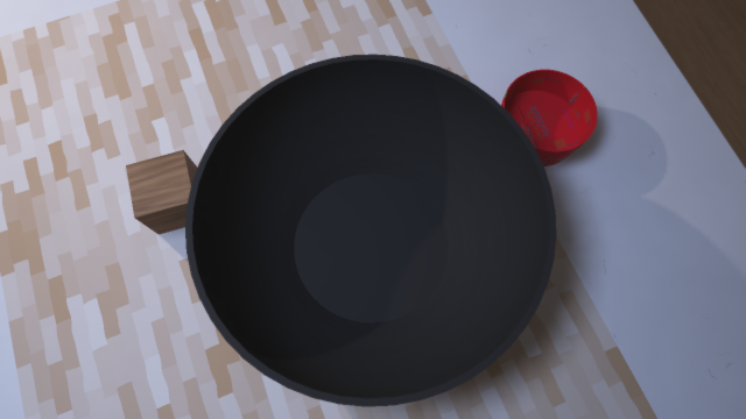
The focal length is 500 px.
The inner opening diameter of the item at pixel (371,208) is 0.20 m.
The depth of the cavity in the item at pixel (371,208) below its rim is 0.08 m.
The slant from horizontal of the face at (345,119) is 55 deg.
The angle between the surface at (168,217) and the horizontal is 90 deg.
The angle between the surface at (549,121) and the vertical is 90 deg.
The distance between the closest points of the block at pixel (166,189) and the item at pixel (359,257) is 0.02 m.
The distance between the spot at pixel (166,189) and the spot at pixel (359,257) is 0.14 m.
